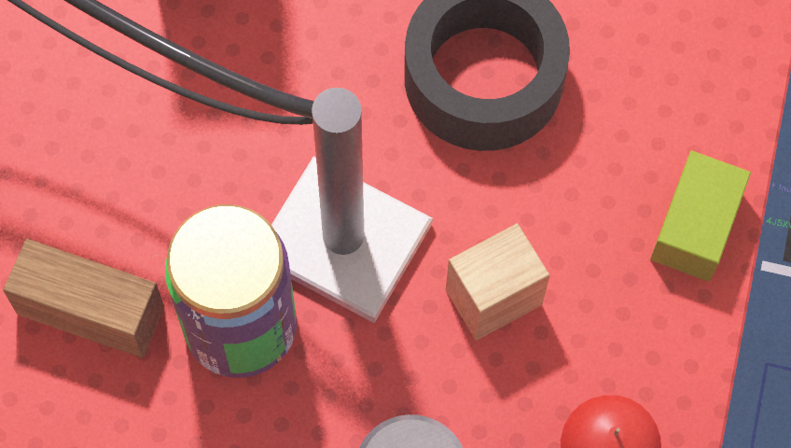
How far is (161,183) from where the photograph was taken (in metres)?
1.295

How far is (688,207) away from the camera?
125.1 centimetres

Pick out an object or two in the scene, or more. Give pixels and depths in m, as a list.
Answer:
- block (496,281): 1.207 m

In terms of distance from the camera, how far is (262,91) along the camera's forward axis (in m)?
1.108

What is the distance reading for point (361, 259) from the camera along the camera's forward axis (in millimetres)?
1262

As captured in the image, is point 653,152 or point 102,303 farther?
point 653,152

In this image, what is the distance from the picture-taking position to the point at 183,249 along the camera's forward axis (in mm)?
1135

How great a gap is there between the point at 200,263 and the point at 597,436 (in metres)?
0.267

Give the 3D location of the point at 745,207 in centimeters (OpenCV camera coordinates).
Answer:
(23.7, -1.1, 129.2)

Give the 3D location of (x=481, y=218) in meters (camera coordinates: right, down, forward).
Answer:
(0.058, -0.003, 1.288)

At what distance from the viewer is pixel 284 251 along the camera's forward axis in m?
1.155

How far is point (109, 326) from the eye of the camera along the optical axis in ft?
3.955

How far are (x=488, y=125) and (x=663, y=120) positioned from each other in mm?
133

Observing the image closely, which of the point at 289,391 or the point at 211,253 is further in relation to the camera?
the point at 289,391

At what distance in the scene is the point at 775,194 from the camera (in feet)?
7.376

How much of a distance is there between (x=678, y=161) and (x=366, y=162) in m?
0.213

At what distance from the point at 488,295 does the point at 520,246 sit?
3.9 centimetres

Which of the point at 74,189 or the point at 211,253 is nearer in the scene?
the point at 211,253
